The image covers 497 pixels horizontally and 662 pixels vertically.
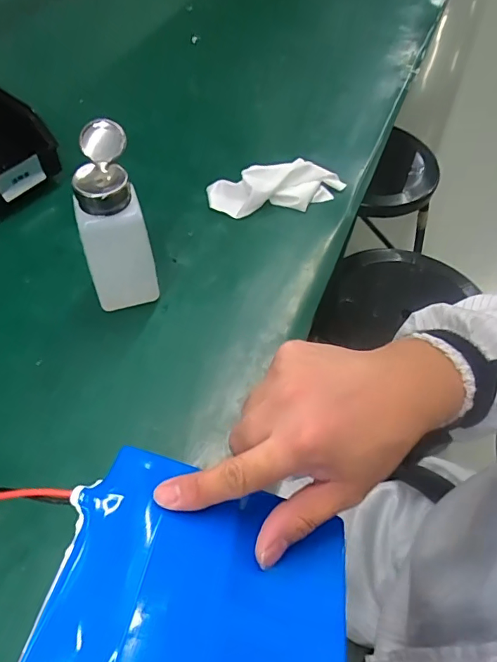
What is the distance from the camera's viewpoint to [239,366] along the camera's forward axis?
0.401m

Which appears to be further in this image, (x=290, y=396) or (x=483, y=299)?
(x=483, y=299)

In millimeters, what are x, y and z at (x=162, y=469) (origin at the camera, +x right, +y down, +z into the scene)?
(-50, 81, 275)

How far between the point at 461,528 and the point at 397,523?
0.220 feet

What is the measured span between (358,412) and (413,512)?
25.7 cm

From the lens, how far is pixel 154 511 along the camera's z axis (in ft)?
0.823

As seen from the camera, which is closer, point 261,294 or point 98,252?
point 98,252

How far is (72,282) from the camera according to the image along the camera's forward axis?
442 mm

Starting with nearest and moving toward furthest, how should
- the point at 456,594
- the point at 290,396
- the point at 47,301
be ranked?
1. the point at 290,396
2. the point at 456,594
3. the point at 47,301

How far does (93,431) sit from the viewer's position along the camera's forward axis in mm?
365

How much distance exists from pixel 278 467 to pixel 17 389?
0.246m

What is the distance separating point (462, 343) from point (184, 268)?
0.266 meters

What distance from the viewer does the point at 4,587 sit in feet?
0.995

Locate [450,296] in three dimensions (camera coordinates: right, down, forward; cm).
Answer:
(35.0, -6.0, 80.9)

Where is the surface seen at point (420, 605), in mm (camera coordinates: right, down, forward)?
(118, 188, 326)

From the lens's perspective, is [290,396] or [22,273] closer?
[290,396]

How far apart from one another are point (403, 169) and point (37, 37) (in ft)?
4.341

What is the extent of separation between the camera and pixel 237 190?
19.78 inches

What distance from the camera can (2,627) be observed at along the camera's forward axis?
293 millimetres

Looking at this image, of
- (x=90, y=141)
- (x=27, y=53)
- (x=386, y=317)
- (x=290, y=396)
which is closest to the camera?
(x=290, y=396)

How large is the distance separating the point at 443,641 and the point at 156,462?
8.59 inches

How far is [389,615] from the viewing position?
39.5cm

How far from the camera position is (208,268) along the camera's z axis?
46.1 cm
